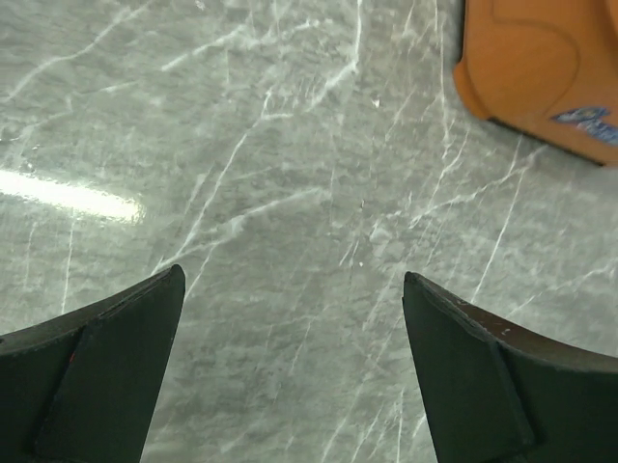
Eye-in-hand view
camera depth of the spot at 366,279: 349 mm
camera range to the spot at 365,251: 351 mm
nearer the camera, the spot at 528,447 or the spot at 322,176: the spot at 528,447
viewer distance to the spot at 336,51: 354 mm
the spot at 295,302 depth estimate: 318 mm
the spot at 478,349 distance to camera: 84 mm
